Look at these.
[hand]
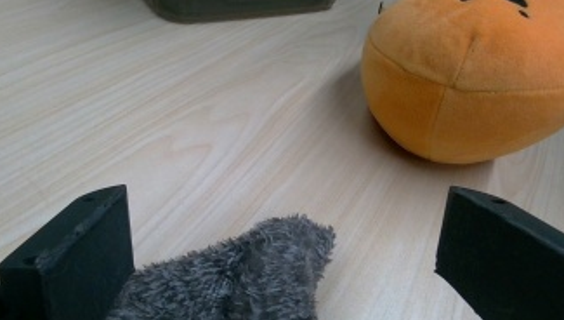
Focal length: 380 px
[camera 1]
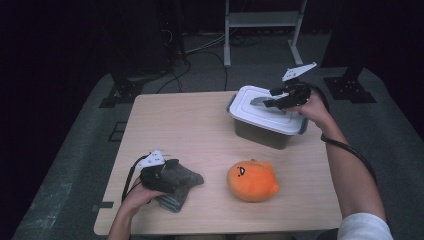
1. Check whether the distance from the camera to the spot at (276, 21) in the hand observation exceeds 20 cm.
yes
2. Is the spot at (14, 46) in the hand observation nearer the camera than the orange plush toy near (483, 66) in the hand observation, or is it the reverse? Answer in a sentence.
From the camera's viewpoint, the closer of the spot at (14, 46) in the hand observation and the orange plush toy near (483, 66) in the hand observation is the orange plush toy near (483, 66) in the hand observation.
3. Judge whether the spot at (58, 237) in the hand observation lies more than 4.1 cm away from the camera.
yes
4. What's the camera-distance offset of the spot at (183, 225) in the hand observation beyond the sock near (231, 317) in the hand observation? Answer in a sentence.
The depth offset of the spot at (183, 225) in the hand observation relative to the sock near (231, 317) in the hand observation is 5.1 cm.
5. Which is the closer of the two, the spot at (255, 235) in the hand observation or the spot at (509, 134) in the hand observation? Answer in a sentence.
From the camera's viewpoint, the closer of the spot at (255, 235) in the hand observation and the spot at (509, 134) in the hand observation is the spot at (255, 235) in the hand observation.
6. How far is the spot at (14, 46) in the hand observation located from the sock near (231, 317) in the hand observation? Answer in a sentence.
The estimated distance from the sock near (231, 317) in the hand observation to the spot at (14, 46) in the hand observation is 24.3 cm.
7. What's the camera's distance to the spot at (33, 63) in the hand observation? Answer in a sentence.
The spot at (33, 63) in the hand observation sits 23.8 cm from the camera.
